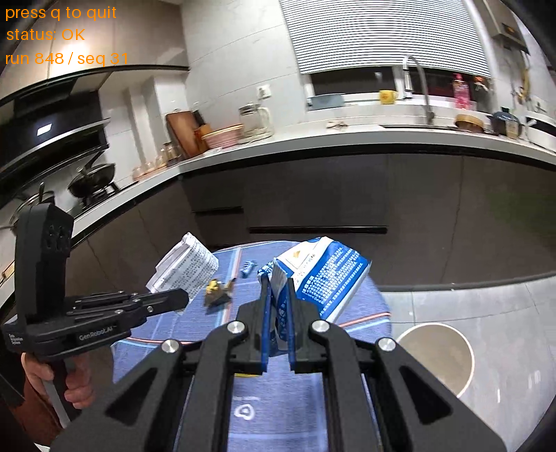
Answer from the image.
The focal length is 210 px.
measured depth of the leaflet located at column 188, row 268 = 20.6 centimeters
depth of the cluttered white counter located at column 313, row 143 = 75.9 centimeters
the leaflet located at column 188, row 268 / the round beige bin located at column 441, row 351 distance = 53.7 centimeters
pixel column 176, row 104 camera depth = 130.2 centimeters
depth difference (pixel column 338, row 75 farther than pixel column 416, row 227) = 32.1 centimeters
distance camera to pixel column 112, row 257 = 71.0 centimeters
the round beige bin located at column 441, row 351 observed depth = 32.2 centimeters
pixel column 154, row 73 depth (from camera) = 103.5 centimeters
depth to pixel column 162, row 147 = 125.0 centimeters
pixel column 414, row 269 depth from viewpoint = 87.8 centimeters
